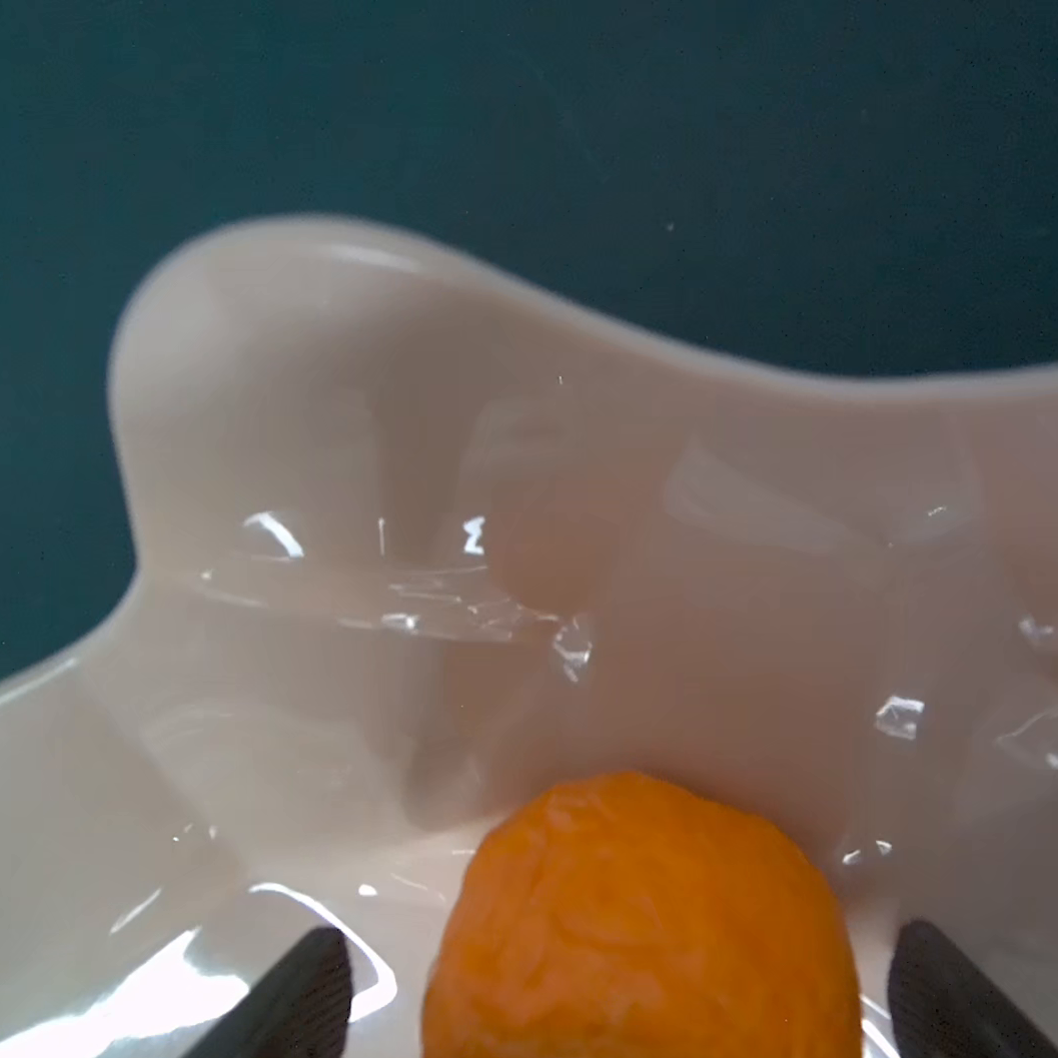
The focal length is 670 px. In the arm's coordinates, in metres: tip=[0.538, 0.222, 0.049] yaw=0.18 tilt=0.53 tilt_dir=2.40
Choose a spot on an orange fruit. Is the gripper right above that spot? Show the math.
Orange fruit: pixel (640, 987)
Where the gripper would land: (602, 966)
Offset right in the picture ≈ 0.011 m
Offset up in the picture ≈ 0.012 m (measured parallel to the ground, though from here the point appears below the landing spot)
Picture right, in the arm's axes = (cos(yaw), sin(yaw)) = (cos(0.18), sin(0.18)) = (0.984, 0.179)
Picture up, in the arm's axes = (-sin(yaw), cos(yaw)) = (-0.179, 0.984)
Move = offset right × picture right + offset up × picture up = 0.011 × (0.984, 0.179) + 0.012 × (-0.179, 0.984) = (0.009, 0.014) m
New position = tip + move = (0.538, 0.222) + (0.009, 0.014) = (0.547, 0.236) m
Length of the move = √(0.009² + 0.014²) = 0.017 m
Lined up (within 0.02 m)? 0.017 < 0.02, so yes
